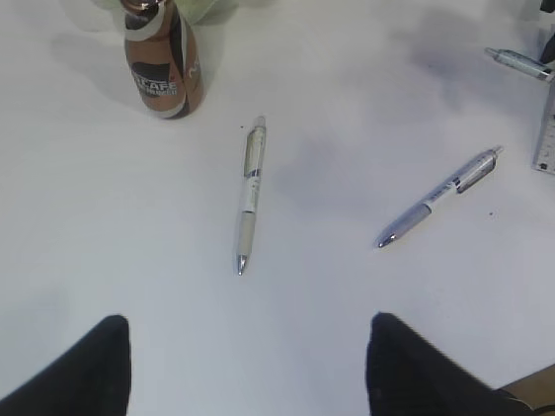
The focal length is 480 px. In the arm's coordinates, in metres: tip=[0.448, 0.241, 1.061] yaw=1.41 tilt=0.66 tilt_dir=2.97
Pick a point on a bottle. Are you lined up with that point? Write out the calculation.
Bottle: at (161, 48)
Going straight down, the gripper lands at: (239, 360)
Gap right in the image: about -0.060 m
Gap up in the image: about 0.218 m
Image right, in the arm's axes = (cos(yaw), sin(yaw)) = (cos(1.41), sin(1.41)) = (0.160, 0.987)
Image up, in the arm's axes = (-sin(yaw), cos(yaw)) = (-0.987, 0.160)
Move = gap right * image right + gap up * image up = -0.060 * (0.160, 0.987) + 0.218 * (-0.987, 0.160) = (-0.225, -0.024) m
Goal = tip + move = (0.448, 0.241) + (-0.225, -0.024) = (0.223, 0.217) m
Length of the move = sqrt((-0.225)^2 + (-0.024)^2) = 0.226 m
Lined up (within 0.02 m)? 0.226 >= 0.02, so no
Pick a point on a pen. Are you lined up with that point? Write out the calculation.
Pen: at (479, 167)
Going straight down, the gripper lands at: (239, 360)
Gap right in the image: about 0.208 m
Gap up in the image: about 0.164 m
Image right, in the arm's axes = (cos(yaw), sin(yaw)) = (cos(1.41), sin(1.41)) = (0.160, 0.987)
Image up, in the arm's axes = (-sin(yaw), cos(yaw)) = (-0.987, 0.160)
Move = gap right * image right + gap up * image up = 0.208 * (0.160, 0.987) + 0.164 * (-0.987, 0.160) = (-0.129, 0.232) m
Goal = tip + move = (0.448, 0.241) + (-0.129, 0.232) = (0.319, 0.473) m
Length of the move = sqrt((-0.129)^2 + 0.232^2) = 0.265 m
Lined up (within 0.02 m)? 0.265 >= 0.02, so no
